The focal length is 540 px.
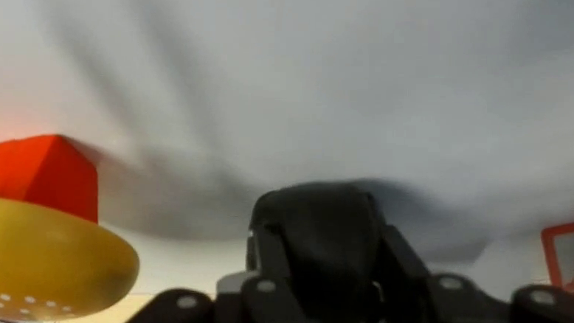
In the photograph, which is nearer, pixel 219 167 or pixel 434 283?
pixel 434 283

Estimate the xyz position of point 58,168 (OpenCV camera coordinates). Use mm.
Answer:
(-68, 2, 156)

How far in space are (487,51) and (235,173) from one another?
8.6 centimetres

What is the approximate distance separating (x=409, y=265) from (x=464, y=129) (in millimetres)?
44

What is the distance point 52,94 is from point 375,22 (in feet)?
0.285

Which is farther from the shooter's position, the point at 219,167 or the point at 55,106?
the point at 219,167

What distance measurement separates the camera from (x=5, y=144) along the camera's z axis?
163mm

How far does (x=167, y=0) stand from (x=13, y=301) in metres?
0.089

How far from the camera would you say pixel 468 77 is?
0.140 m

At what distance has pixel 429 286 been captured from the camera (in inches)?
5.04

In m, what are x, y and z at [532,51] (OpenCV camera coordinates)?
(0.056, -0.025, 0.132)

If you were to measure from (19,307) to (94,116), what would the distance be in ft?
0.190

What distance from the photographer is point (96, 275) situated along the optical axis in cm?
14.0

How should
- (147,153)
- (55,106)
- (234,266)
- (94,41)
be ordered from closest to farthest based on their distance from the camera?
(94,41) < (55,106) < (147,153) < (234,266)

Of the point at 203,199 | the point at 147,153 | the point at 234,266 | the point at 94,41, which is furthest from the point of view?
the point at 234,266

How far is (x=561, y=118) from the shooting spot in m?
0.155

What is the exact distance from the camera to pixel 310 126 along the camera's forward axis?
158mm

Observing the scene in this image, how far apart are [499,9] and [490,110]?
3.7 centimetres

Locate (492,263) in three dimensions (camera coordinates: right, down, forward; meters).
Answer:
(0.091, 0.046, 0.251)

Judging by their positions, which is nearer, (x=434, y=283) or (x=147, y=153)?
(x=434, y=283)

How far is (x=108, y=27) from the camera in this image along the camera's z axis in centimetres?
12.3

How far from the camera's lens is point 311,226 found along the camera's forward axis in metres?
0.154

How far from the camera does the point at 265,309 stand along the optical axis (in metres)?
0.113
